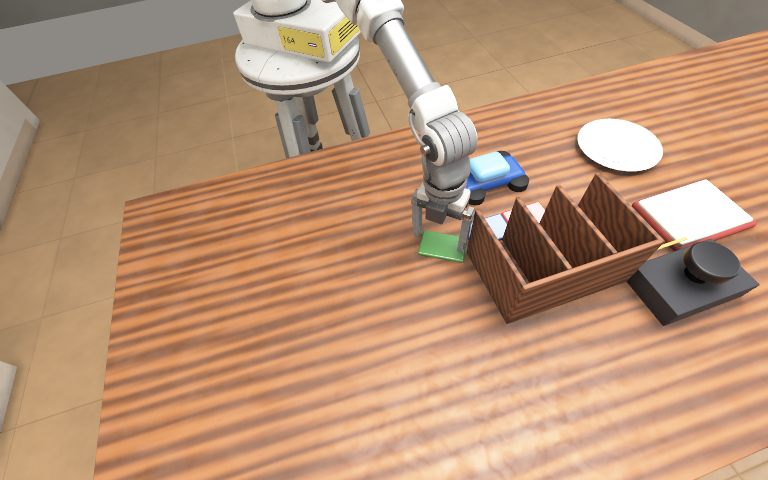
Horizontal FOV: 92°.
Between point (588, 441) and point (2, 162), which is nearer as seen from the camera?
point (588, 441)

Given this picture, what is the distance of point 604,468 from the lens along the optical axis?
51.3cm

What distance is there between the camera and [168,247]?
2.575ft

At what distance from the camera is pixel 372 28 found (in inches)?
20.90

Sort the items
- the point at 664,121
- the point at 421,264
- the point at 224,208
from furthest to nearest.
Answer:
the point at 664,121 → the point at 224,208 → the point at 421,264

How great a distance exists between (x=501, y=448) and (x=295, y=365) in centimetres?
34.3

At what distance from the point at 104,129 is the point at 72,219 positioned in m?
0.753

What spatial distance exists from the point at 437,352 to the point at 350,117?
843 mm

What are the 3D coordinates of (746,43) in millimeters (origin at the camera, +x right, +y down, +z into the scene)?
(1057, -573, 1080)

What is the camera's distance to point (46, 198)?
2022 millimetres

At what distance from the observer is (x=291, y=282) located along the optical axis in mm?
716

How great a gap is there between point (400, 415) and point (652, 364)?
407 mm

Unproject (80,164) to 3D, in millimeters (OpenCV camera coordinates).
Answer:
(-1777, -442, 2168)

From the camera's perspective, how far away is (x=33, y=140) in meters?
2.332

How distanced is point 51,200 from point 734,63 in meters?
2.959

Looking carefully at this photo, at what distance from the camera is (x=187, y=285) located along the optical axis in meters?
0.728

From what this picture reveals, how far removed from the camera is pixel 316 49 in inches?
34.55

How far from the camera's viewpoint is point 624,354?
0.599 meters

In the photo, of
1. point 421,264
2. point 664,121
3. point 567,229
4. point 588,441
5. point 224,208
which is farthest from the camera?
point 664,121

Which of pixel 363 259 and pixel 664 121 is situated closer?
pixel 363 259

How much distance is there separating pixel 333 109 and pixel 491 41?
129.3cm

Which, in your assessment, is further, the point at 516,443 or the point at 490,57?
the point at 490,57

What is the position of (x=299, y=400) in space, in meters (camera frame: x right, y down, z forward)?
(-0.135, 0.256, 0.590)
